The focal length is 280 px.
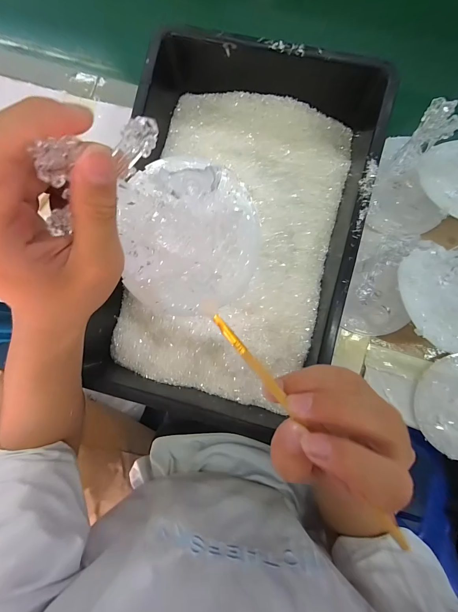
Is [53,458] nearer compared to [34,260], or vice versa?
[34,260]

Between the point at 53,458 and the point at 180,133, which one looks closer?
the point at 53,458

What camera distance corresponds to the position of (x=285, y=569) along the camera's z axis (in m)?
0.251

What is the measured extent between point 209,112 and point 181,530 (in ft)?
1.609

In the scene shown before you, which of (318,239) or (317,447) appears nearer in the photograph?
(317,447)

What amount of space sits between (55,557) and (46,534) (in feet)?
0.067

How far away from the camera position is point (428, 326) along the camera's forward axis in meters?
0.291

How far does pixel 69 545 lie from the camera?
0.244 metres

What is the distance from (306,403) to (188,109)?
40.2 centimetres

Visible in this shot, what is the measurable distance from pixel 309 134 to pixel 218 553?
0.472 m

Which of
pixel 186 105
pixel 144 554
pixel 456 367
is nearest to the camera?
pixel 144 554

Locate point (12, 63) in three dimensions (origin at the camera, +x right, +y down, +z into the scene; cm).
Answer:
(-33.8, -37.8, 43.2)

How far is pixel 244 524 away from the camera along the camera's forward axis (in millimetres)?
307

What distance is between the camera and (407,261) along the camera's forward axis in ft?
0.972

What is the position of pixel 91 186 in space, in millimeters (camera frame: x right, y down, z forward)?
(-67, -58, 134)

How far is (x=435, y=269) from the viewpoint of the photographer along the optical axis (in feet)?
0.928

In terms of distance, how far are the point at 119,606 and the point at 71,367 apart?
0.579 ft

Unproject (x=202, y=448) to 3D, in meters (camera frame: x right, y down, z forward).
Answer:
(-0.042, 0.223, 0.434)

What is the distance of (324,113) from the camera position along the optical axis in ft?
1.179

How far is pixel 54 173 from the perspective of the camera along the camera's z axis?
127 mm

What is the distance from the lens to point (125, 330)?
35.9 cm

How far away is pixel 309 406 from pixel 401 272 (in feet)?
0.749

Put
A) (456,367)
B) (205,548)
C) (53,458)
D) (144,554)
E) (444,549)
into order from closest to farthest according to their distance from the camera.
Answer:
1. (144,554)
2. (205,548)
3. (53,458)
4. (456,367)
5. (444,549)
